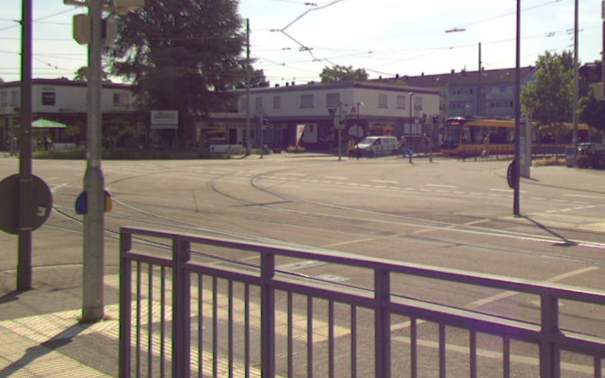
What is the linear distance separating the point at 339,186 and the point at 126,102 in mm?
59966

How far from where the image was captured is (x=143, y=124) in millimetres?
70046

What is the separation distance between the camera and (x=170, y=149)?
6539 centimetres

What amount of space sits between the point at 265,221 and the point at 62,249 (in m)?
4.18

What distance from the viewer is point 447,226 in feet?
42.7

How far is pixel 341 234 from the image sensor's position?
1183cm

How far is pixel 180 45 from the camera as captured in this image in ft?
214

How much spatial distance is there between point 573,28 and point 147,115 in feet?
144

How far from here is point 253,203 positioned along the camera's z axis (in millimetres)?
17505

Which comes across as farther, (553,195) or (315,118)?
(315,118)

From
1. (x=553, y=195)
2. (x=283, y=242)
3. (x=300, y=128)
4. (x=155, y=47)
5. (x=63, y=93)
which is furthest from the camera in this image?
(x=63, y=93)

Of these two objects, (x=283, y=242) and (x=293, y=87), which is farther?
(x=293, y=87)

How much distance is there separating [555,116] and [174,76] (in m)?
33.7

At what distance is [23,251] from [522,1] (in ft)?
33.6

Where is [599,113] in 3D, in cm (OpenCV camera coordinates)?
(1513, -370, 3369)

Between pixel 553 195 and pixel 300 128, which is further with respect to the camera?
pixel 300 128

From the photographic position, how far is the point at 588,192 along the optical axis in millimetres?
21883

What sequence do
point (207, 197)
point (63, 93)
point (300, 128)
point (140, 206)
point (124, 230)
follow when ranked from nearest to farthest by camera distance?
point (124, 230) < point (140, 206) < point (207, 197) < point (300, 128) < point (63, 93)

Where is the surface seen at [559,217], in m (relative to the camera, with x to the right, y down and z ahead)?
(5.47, 0.61, 14.35)

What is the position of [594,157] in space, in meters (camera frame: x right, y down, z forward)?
(14.77, -1.46, 33.59)

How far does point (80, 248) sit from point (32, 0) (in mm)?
4242

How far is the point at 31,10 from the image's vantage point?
727cm

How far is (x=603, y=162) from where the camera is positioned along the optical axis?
33.3 m
